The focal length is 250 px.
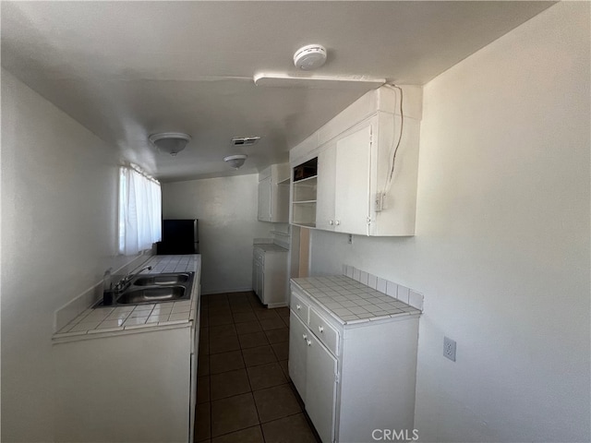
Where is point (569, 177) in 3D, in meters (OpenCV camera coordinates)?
(1.02, -0.16, 0.93)

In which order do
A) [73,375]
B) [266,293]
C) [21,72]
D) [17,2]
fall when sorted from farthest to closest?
[266,293]
[73,375]
[21,72]
[17,2]

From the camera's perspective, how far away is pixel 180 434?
1.50m

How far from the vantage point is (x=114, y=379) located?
1.42m

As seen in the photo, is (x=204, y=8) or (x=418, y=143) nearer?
(x=204, y=8)

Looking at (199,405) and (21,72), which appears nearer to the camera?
(21,72)

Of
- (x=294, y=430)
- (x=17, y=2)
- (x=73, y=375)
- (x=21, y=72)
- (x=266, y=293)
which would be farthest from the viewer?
(x=266, y=293)

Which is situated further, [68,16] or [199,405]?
[199,405]

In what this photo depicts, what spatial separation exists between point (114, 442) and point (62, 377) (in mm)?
487

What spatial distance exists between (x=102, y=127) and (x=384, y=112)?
1.82 metres

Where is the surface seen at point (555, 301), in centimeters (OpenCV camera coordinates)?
(101, 31, 97)

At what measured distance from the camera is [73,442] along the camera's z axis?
1.34 m

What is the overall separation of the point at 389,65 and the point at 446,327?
1456 mm

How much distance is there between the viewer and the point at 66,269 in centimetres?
142

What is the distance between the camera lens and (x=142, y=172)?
9.61 ft

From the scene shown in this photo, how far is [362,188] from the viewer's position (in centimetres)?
160

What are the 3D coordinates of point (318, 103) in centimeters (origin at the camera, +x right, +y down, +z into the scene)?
(14, -75, 158)

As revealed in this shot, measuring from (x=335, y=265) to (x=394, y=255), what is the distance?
0.93 metres

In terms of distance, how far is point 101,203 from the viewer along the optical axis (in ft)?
6.13

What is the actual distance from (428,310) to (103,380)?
1.95 m

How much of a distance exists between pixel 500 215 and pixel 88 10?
1720 millimetres

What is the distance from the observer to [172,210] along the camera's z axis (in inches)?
181

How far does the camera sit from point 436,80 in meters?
1.47
